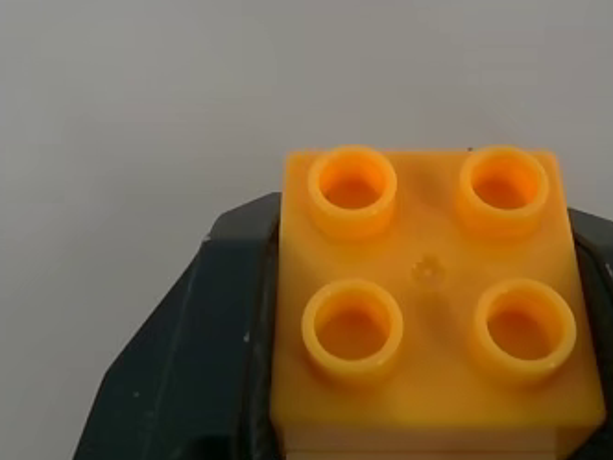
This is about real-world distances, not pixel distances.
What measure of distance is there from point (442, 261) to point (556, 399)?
0.018m

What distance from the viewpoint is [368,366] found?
0.068m

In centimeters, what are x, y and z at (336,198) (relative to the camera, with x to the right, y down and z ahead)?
(0.4, -0.4, 8.4)

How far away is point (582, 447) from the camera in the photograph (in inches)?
2.90

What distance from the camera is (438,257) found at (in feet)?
0.256

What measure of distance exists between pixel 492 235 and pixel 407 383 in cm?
1.9

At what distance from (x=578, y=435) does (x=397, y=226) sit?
0.092 ft

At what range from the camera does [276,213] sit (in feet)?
0.280

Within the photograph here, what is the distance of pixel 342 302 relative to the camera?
0.241 ft

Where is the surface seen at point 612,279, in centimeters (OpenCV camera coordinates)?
(3.1, 0.5, 7.1)

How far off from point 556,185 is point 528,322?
17 millimetres

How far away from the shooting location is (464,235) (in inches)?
3.12

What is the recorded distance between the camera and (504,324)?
7.3 centimetres

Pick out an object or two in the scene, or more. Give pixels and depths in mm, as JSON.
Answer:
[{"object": "orange-yellow cube", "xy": [429, 326], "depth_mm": 74}]

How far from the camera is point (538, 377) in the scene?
0.067m
